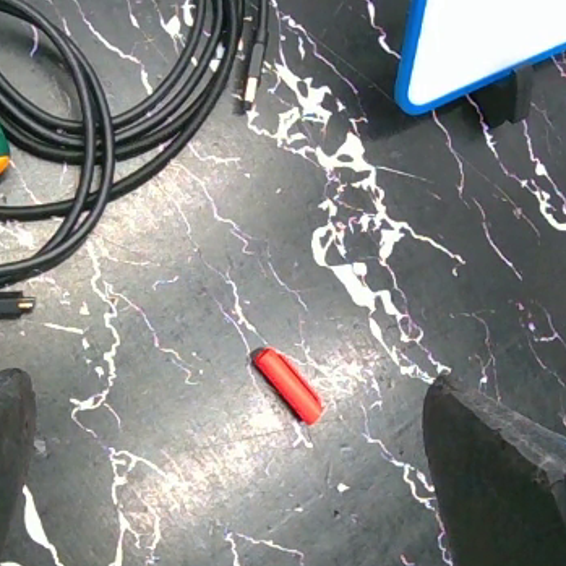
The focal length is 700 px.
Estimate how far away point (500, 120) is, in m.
0.394
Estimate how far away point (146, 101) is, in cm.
33.9
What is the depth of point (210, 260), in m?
0.347
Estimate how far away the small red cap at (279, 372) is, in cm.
34.3
